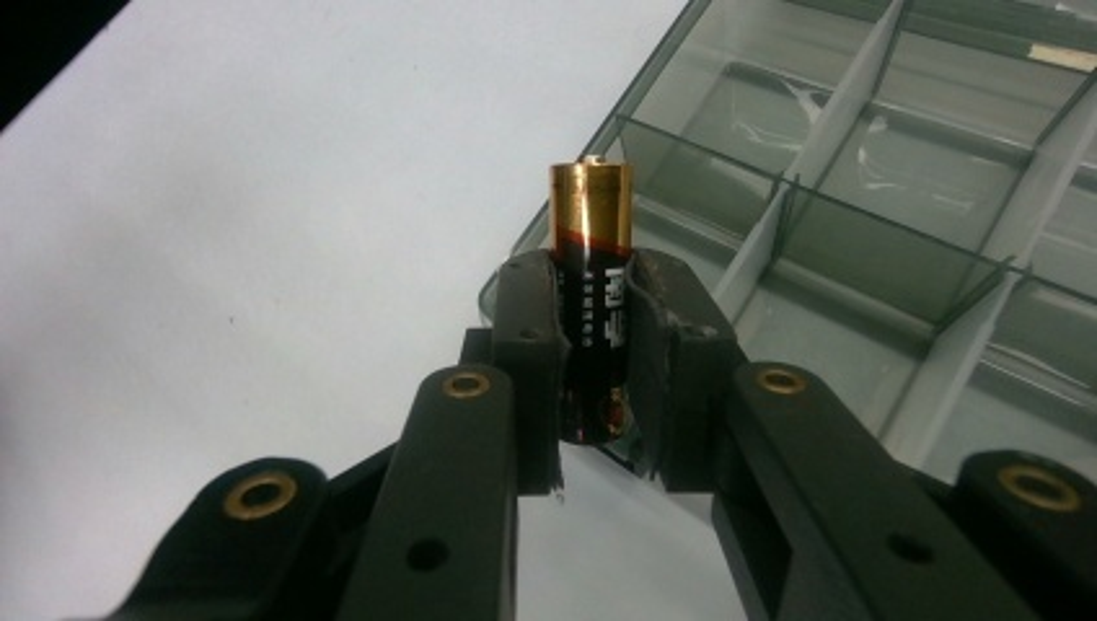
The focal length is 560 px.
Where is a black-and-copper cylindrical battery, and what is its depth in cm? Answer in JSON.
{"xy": [591, 182], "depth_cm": 8.5}
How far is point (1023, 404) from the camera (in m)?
0.138
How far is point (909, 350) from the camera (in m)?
0.148
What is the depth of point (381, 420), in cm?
18.1
